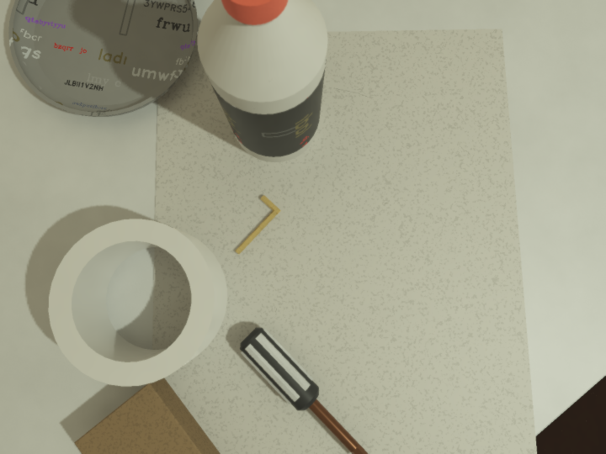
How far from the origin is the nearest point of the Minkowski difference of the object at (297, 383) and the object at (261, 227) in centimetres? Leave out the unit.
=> 5.5
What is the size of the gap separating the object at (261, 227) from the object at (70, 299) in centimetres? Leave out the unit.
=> 1.5
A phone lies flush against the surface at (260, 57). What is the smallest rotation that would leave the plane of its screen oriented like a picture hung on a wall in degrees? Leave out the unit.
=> 33
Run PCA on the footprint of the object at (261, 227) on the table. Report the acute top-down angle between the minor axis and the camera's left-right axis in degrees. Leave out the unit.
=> 42
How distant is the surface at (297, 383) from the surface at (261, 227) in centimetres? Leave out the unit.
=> 11.4
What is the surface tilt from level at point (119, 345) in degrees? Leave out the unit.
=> 90
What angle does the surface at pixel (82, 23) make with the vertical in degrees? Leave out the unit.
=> 90
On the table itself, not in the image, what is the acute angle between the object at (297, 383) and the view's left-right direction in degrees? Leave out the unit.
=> 46
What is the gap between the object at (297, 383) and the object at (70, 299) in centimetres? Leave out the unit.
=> 1.9
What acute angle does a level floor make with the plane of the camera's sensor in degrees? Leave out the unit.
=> 7
